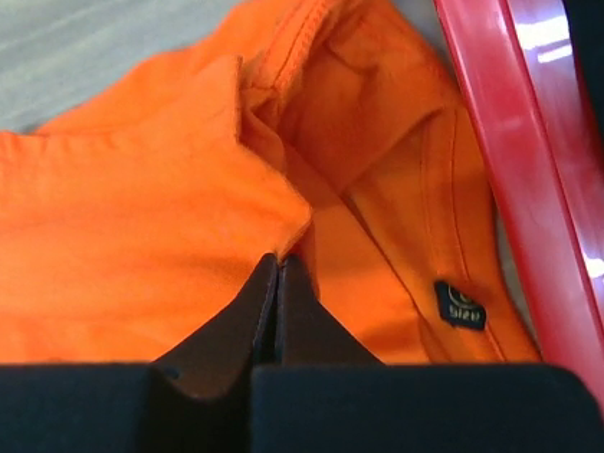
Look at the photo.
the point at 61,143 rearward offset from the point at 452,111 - 4.3 cm
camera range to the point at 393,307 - 21.1 cm
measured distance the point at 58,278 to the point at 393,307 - 13.4 cm
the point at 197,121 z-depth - 19.4 cm
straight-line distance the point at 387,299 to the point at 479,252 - 3.8 cm
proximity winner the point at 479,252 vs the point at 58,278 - the point at 479,252
